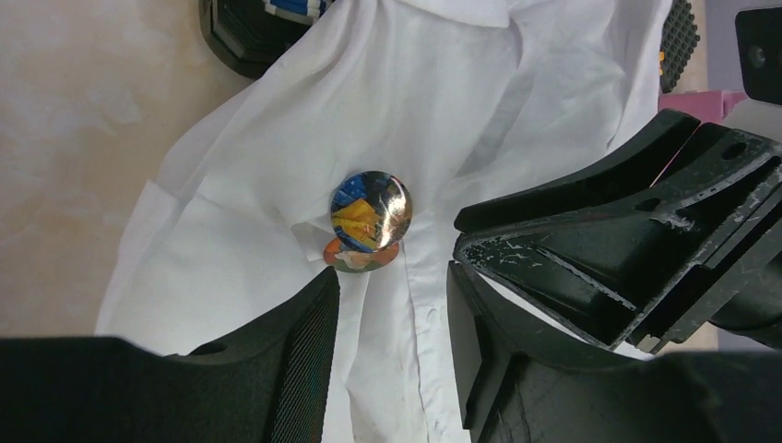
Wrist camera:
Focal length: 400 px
[request] Does the brooch @ (370, 212) measure wider than 0.062 metres across? Format: JSON
[reply] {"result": false}
